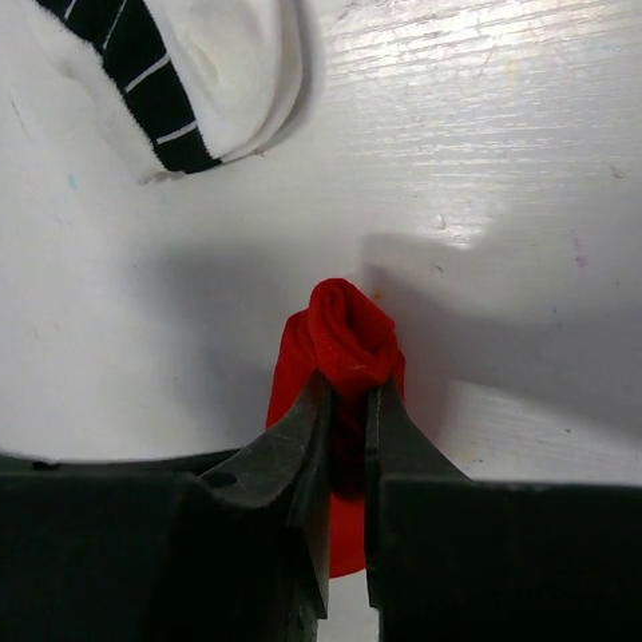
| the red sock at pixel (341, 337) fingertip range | 25 mm |
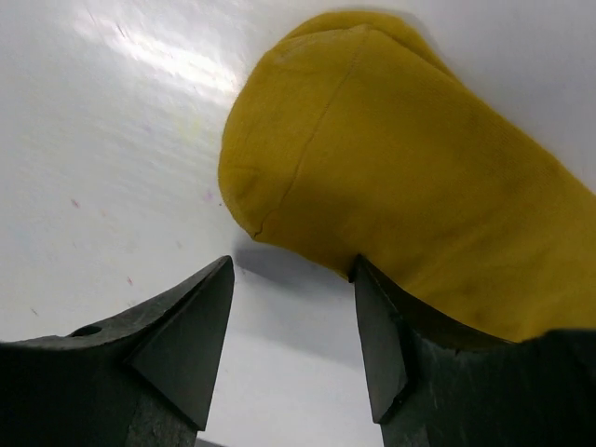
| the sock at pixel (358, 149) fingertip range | 56 mm |
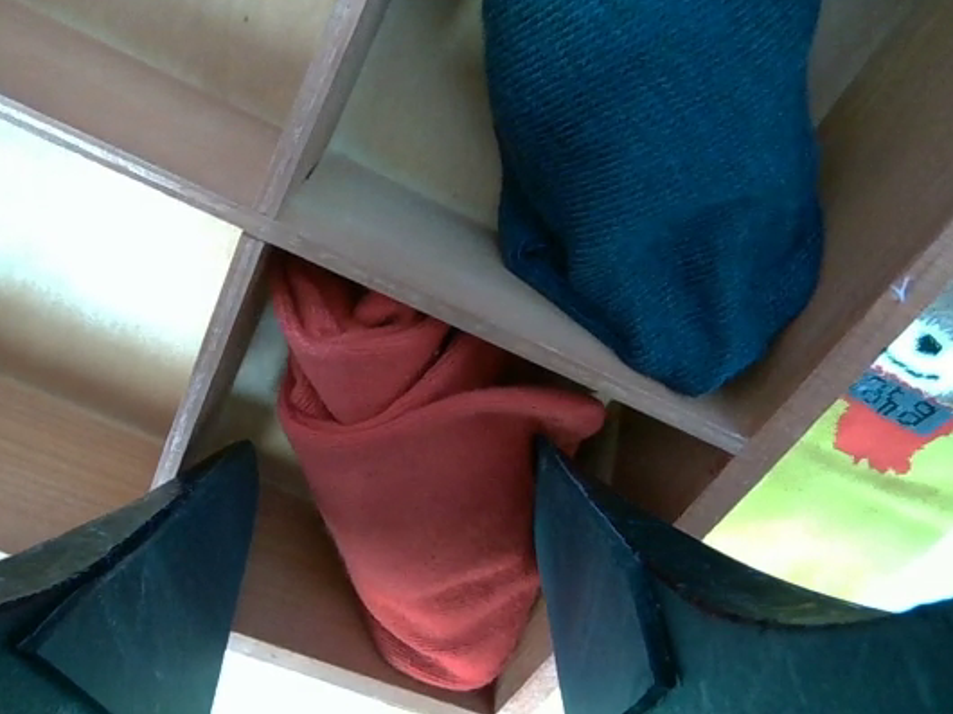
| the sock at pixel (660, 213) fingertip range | 75 mm |
